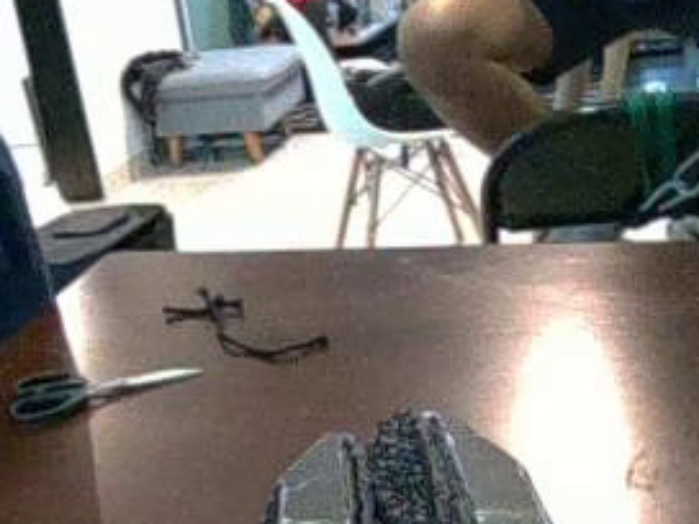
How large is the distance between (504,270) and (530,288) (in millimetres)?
41

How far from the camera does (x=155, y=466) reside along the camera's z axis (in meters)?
0.59

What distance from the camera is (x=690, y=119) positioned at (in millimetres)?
1104

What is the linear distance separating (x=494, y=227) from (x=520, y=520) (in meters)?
1.15

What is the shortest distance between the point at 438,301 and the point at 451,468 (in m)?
0.68

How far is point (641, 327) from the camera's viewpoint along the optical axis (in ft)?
2.27

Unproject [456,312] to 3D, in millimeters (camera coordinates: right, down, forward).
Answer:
(74, 36, 747)

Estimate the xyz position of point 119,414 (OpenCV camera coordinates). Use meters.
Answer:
(-0.148, 0.098, 0.662)

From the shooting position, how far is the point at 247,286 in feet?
2.75

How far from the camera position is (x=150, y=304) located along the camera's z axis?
831 mm

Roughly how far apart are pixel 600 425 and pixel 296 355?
0.21 metres

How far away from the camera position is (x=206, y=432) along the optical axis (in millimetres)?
624

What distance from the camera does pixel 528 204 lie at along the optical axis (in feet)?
3.93

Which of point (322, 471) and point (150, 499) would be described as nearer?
point (322, 471)

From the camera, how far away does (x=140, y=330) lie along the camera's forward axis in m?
0.79

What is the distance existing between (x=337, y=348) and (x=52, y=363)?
0.697 ft

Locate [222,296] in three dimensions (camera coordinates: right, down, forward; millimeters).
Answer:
(-102, 28, 828)

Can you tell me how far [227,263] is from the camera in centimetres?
89.6

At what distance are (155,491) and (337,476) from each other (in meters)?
0.49
